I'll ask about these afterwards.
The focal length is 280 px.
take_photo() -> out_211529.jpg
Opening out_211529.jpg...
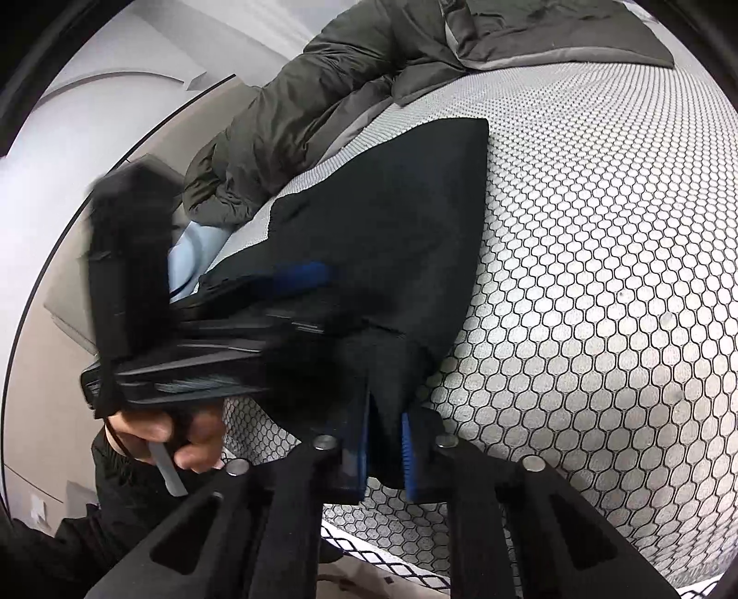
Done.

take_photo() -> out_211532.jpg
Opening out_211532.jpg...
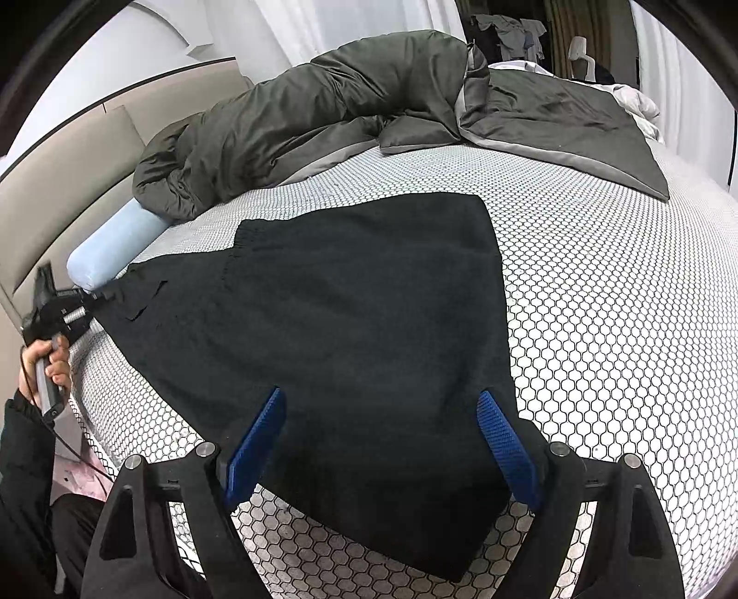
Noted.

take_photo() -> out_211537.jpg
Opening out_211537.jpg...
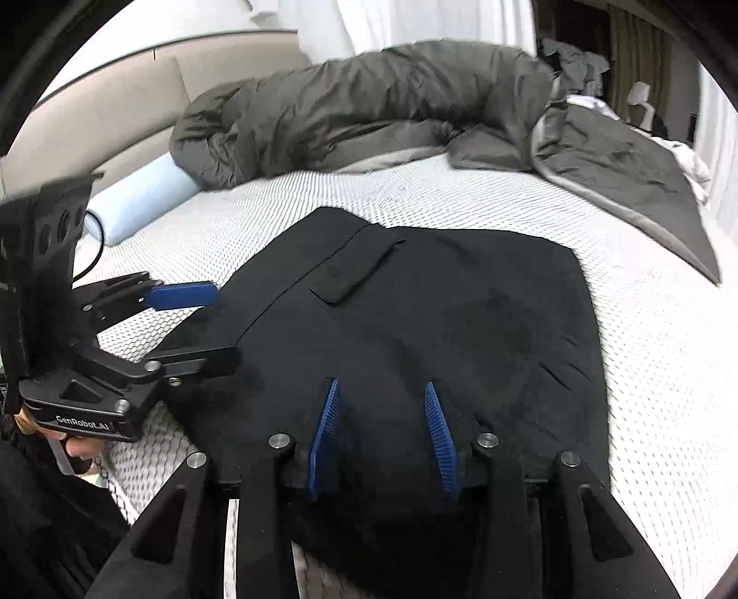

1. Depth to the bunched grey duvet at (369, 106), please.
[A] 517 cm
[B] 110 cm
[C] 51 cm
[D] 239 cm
[C] 51 cm
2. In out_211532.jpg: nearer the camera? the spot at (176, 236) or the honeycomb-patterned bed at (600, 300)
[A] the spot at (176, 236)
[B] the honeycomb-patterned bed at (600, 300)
[B] the honeycomb-patterned bed at (600, 300)
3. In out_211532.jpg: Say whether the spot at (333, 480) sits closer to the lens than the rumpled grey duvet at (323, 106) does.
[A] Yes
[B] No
[A] Yes
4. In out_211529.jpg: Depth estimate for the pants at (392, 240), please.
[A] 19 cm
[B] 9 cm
[A] 19 cm
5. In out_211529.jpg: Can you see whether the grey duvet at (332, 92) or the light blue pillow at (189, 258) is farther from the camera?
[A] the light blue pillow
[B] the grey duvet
[A] the light blue pillow
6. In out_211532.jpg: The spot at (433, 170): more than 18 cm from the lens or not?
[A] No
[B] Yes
[B] Yes
